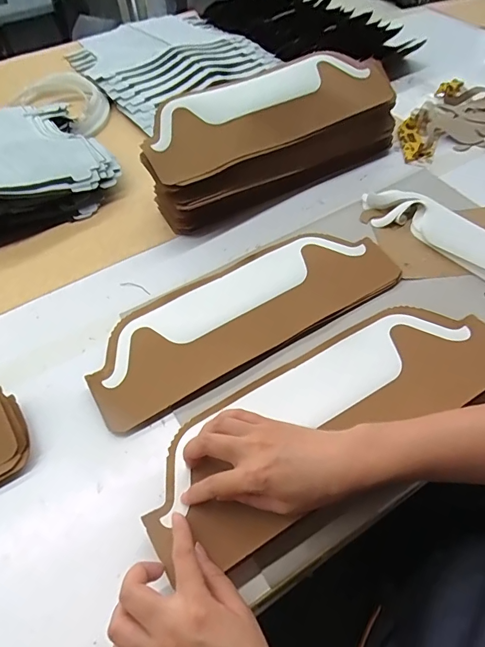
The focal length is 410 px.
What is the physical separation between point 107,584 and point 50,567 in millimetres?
56

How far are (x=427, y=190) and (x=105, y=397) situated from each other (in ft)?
1.811

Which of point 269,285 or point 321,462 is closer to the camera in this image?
point 321,462

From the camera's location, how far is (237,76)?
845mm

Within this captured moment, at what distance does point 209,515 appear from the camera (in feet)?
1.207

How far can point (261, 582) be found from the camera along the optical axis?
0.357m

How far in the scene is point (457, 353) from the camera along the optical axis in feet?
1.498

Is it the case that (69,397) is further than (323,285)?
No

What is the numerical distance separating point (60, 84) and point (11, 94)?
0.118 metres

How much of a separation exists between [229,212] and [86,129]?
0.392 metres

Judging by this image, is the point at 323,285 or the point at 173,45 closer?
the point at 323,285

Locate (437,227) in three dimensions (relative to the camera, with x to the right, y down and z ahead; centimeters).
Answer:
(28.2, -13.9, 59.0)

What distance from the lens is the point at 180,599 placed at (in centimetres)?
29.9

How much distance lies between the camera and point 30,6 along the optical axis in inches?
63.30

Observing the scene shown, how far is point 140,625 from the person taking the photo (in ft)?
0.966

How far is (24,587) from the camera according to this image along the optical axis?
0.364 metres

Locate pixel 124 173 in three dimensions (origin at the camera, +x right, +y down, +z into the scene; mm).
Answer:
(-201, -256, 694)

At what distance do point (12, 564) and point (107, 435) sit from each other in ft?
0.454

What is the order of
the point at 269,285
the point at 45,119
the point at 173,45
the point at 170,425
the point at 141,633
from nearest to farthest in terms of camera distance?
the point at 141,633 → the point at 170,425 → the point at 269,285 → the point at 45,119 → the point at 173,45

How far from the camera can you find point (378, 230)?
59.9 centimetres

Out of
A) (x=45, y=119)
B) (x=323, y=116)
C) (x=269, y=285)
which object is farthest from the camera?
(x=45, y=119)

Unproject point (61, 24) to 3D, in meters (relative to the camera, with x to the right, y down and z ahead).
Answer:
(-0.855, -1.409, 1.924)

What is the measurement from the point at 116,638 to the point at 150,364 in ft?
0.859
